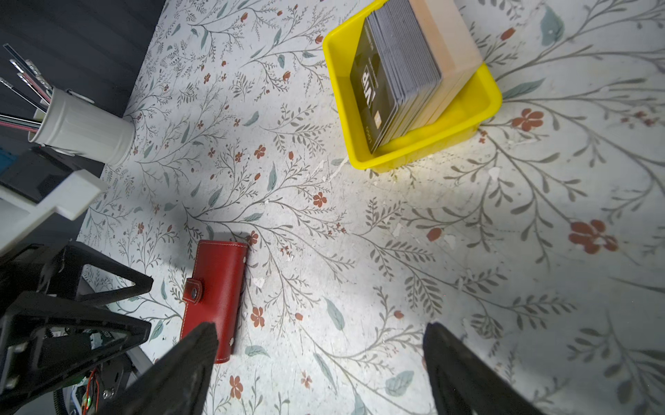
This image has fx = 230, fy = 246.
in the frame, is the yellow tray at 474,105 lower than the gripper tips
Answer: No.
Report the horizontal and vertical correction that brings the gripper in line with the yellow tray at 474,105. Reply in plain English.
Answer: The sideways and vertical offset from the gripper's axis to the yellow tray at 474,105 is 10 centimetres to the right and 7 centimetres up.
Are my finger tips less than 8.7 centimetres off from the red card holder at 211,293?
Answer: no
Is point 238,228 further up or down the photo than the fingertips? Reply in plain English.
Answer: In the photo, point 238,228 appears further up.
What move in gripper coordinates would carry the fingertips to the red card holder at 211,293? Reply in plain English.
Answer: Measured from the fingertips in the gripper frame, the red card holder at 211,293 lies 11 centimetres to the left, 9 centimetres down and 11 centimetres forward.
